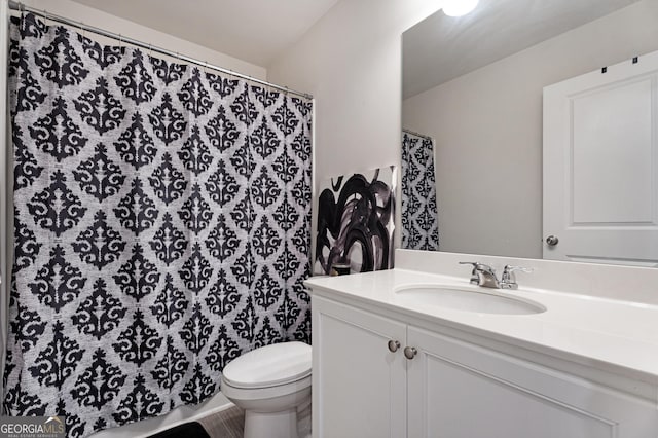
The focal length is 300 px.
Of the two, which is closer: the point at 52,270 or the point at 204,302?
the point at 52,270

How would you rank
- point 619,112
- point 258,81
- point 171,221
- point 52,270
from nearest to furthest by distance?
1. point 619,112
2. point 52,270
3. point 171,221
4. point 258,81

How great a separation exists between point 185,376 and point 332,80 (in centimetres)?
191

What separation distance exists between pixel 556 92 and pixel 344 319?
1051 mm

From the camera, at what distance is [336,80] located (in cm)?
186

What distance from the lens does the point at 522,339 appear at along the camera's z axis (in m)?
0.59

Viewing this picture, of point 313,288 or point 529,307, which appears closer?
point 529,307

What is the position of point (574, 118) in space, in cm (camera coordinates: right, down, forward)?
(80, -33, 98)

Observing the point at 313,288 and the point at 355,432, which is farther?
the point at 313,288

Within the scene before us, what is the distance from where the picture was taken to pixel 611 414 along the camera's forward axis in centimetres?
51

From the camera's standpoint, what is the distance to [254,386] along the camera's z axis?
1.25 metres

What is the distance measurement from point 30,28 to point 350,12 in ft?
4.98

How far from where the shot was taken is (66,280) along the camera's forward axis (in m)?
1.30

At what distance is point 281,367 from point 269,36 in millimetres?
2177

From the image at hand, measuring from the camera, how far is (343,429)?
1.01m

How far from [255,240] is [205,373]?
0.77 m

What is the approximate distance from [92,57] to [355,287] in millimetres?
1563

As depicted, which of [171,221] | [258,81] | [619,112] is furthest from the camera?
[258,81]

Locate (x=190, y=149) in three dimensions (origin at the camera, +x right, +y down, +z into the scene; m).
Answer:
(-0.73, -0.37, 1.59)

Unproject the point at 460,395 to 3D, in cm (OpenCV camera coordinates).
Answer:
(31, 41, 70)

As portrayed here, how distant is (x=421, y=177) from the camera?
4.78 feet

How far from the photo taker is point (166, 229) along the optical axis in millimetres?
1531

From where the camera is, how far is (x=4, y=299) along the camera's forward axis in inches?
49.1
